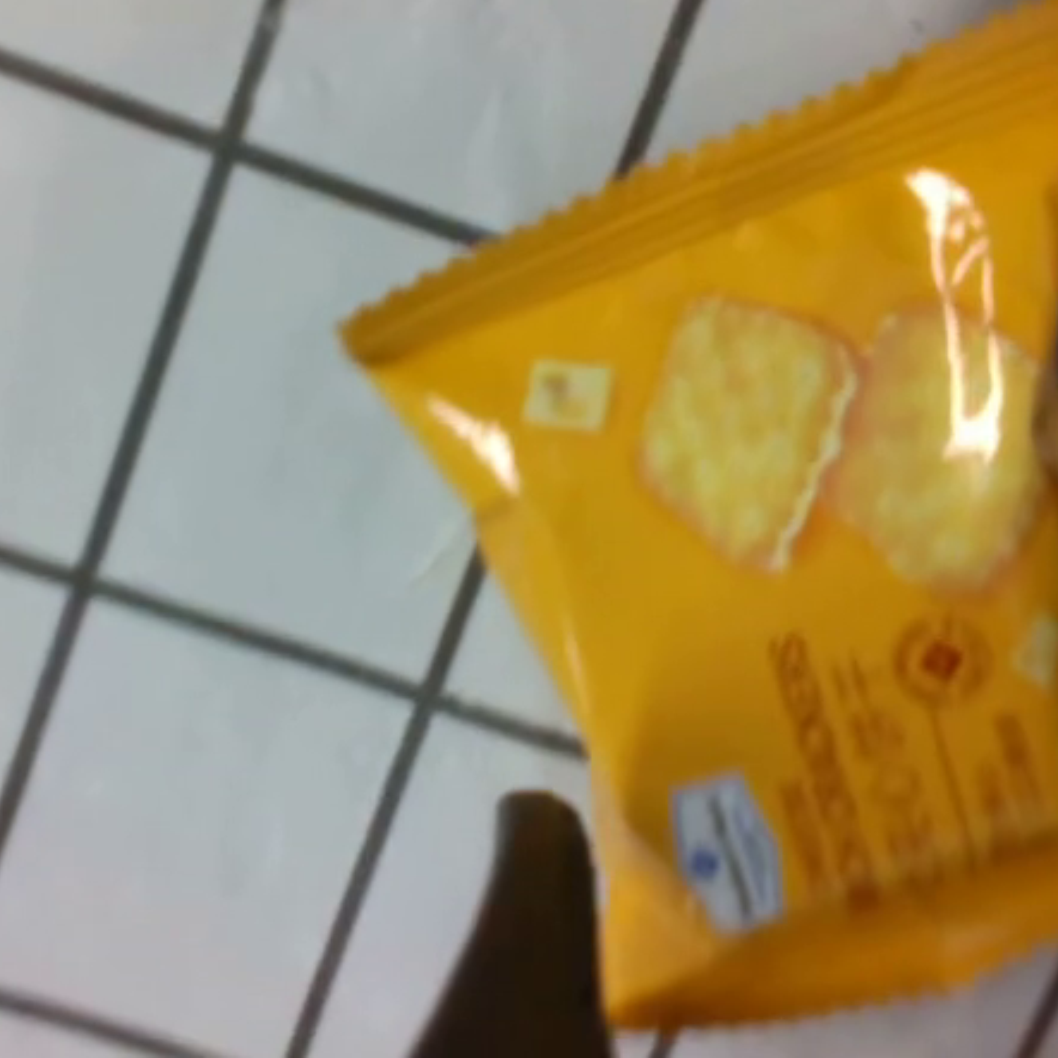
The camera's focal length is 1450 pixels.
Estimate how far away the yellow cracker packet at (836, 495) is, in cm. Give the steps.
True size ≈ 8.9 cm
Edge pixels: (699, 147), (1017, 950)
Size in the image = √((1017 − 699)² + (950 − 147)²) = 864 px
Distance from the camera = focal length × true size ÷ size in the image = 1450 × 8.9 ÷ 864 = 14.9 cm
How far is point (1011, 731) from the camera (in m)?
0.149
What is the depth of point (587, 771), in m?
0.169
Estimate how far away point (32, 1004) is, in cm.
17.4
